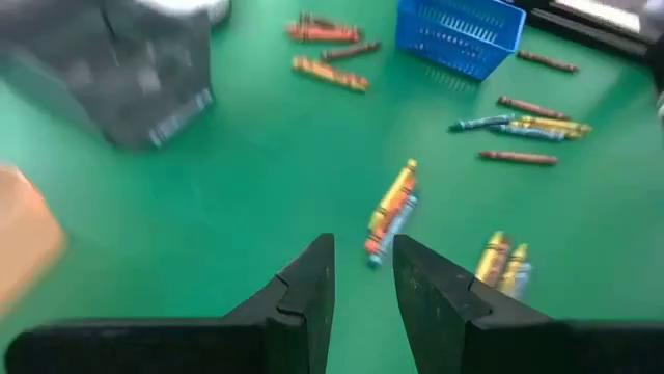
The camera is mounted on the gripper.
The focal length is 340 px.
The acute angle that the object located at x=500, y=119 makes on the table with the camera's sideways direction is 15 deg.
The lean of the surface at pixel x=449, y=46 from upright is 8 deg.
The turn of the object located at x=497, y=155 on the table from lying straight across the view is 1 deg.
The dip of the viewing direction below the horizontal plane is 56 deg.
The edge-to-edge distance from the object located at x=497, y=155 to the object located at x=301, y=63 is 0.15 m.
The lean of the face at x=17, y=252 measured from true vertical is 5 deg.
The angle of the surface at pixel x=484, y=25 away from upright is 16 deg.
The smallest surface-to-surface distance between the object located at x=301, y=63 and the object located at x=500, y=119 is 0.10 m.
